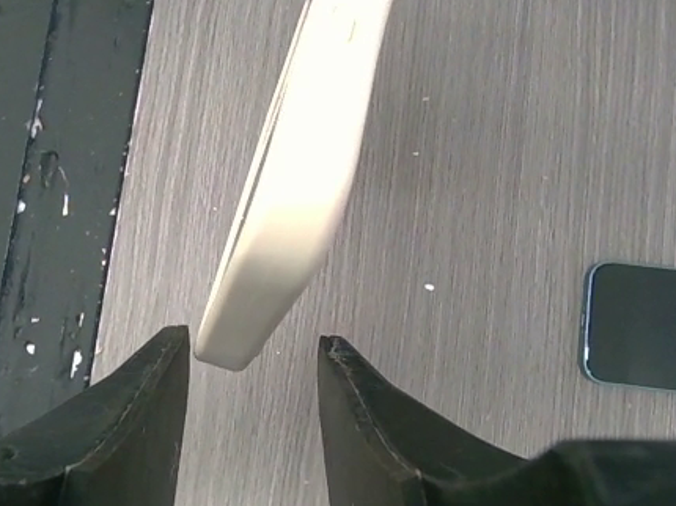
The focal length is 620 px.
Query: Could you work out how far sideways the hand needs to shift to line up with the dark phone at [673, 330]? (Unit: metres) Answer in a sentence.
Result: I need to move sideways to line up with the dark phone at [673, 330], and the move is 0.238 metres right.
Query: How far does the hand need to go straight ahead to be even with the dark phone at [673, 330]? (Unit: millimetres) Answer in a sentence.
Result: The remaining forward travel before the fingers are even with the dark phone at [673, 330] is 119 millimetres.
